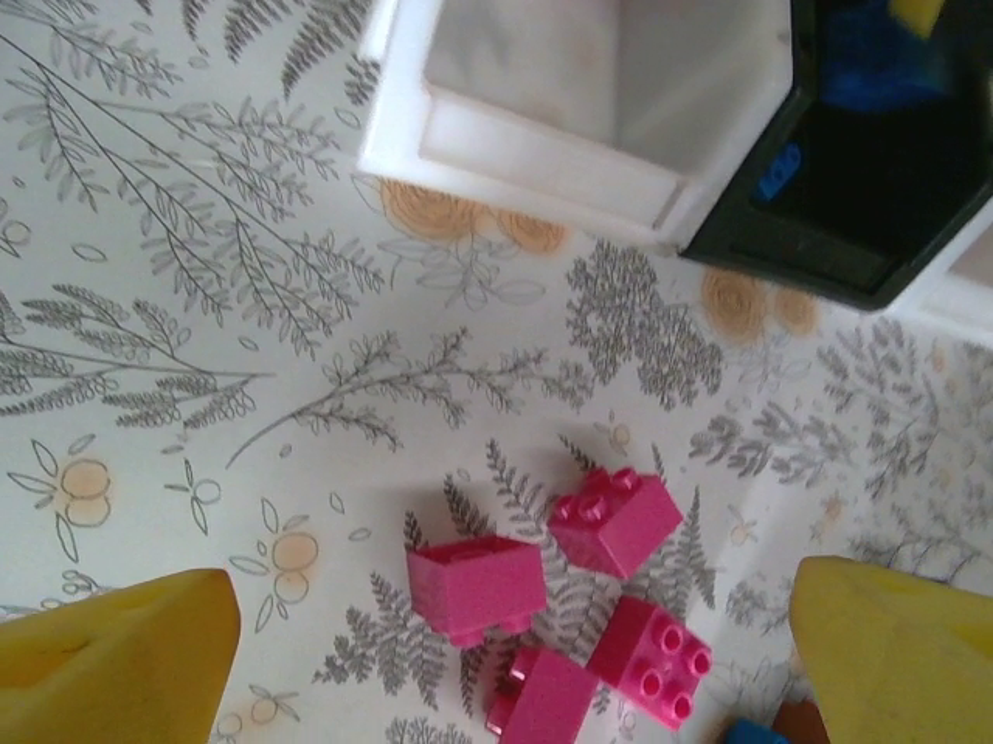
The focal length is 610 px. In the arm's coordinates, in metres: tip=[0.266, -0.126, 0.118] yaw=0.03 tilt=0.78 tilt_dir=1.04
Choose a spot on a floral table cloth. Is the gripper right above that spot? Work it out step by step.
Floral table cloth: at (287, 368)
Spot straight below the gripper: (352, 543)
Error right in the image ≈ -0.022 m
Error up in the image ≈ 0.054 m
Image right, in the arm's axes = (cos(yaw), sin(yaw)) = (cos(0.03), sin(0.03)) = (1.000, 0.030)
Image up, in the arm's axes = (-sin(yaw), cos(yaw)) = (-0.030, 1.000)
Move = error right × image right + error up × image up = -0.022 × (1.000, 0.030) + 0.054 × (-0.030, 1.000) = (-0.024, 0.053) m
Target = tip + move = (0.266, -0.126) + (-0.024, 0.053) = (0.242, -0.073) m
Distance to move = √((-0.024)² + 0.053²) = 0.058 m
Lined up (within 0.02 m)? 0.058 ≥ 0.02, so no
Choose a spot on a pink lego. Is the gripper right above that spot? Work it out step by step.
Pink lego: at (470, 585)
Spot straight below the gripper: (352, 543)
Error right in the image ≈ 0.027 m
Error up in the image ≈ -0.010 m
Image right, in the arm's axes = (cos(yaw), sin(yaw)) = (cos(0.03), sin(0.03)) = (1.000, 0.030)
Image up, in the arm's axes = (-sin(yaw), cos(yaw)) = (-0.030, 1.000)
Move = error right × image right + error up × image up = 0.027 × (1.000, 0.030) + (-0.010) × (-0.030, 1.000) = (0.027, -0.009) m
Target = tip + move = (0.266, -0.126) + (0.027, -0.009) = (0.293, -0.135) m
Distance to move = √(0.027² + (-0.009)²) = 0.028 m
Lined up (within 0.02 m)? 0.028 ≥ 0.02, so no
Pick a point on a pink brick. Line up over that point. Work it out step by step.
Pink brick: at (646, 654)
Spot straight below the gripper: (352, 543)
Error right in the image ≈ 0.097 m
Error up in the image ≈ -0.040 m
Image right, in the arm's axes = (cos(yaw), sin(yaw)) = (cos(0.03), sin(0.03)) = (1.000, 0.030)
Image up, in the arm's axes = (-sin(yaw), cos(yaw)) = (-0.030, 1.000)
Move = error right × image right + error up × image up = 0.097 × (1.000, 0.030) + (-0.040) × (-0.030, 1.000) = (0.098, -0.037) m
Target = tip + move = (0.266, -0.126) + (0.098, -0.037) = (0.364, -0.163) m
Distance to move = √(0.098² + (-0.037)²) = 0.105 m
Already lined up (within 0.02 m)? 0.105 ≥ 0.02, so no
